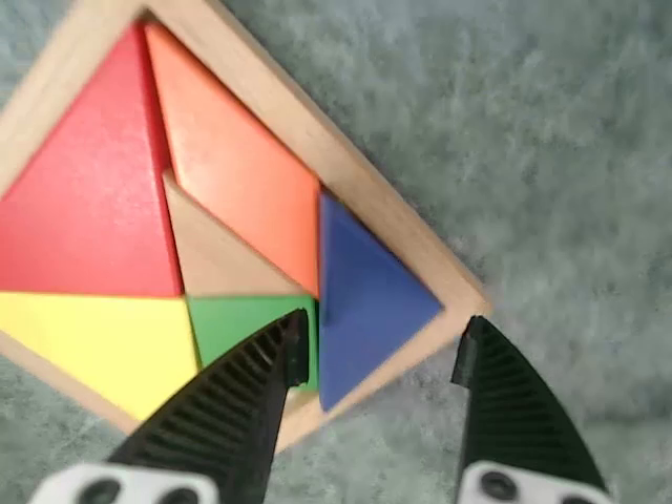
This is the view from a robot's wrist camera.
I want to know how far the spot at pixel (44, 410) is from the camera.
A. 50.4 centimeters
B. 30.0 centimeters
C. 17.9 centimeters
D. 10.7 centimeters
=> C
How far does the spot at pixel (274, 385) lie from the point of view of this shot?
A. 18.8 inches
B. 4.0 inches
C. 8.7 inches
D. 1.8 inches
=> B
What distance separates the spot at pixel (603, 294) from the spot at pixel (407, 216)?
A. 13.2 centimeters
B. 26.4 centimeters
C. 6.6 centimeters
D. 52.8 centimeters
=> C
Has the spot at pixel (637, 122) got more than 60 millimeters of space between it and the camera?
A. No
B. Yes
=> B
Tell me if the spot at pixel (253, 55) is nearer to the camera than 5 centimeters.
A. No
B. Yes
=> A
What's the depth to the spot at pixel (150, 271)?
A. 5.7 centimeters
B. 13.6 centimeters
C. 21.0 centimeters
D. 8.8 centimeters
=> B
